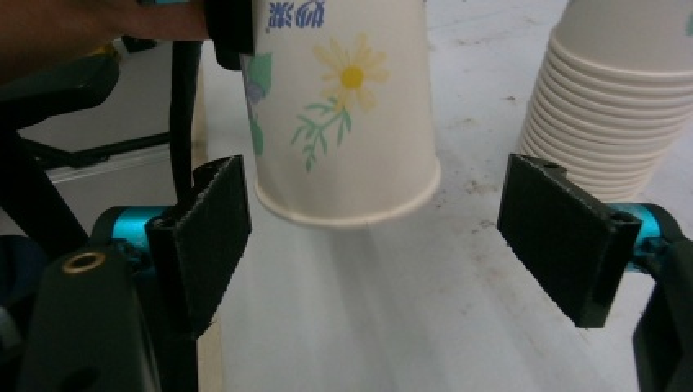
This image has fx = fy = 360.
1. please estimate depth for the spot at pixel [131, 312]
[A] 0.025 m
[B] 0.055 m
B
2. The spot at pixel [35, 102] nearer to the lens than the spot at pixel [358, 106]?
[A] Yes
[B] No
B
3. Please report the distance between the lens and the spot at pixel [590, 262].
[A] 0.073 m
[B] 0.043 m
A
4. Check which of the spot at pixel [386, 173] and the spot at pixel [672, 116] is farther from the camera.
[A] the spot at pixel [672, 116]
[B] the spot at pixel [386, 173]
A
